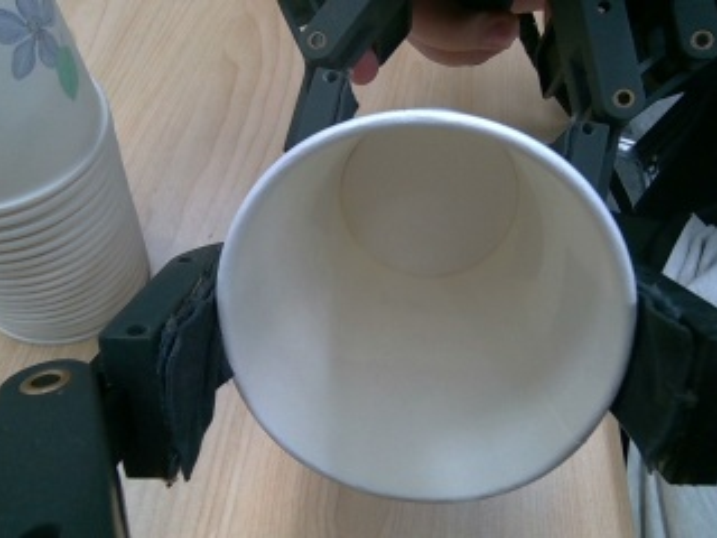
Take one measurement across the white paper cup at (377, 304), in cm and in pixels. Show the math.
Real size ≈ 6.8 cm
Edge pixels: (220, 304), (635, 304)
Size in the image = 635 - 220 = 415 px
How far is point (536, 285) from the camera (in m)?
0.104
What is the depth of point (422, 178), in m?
0.116
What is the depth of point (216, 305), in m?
0.086
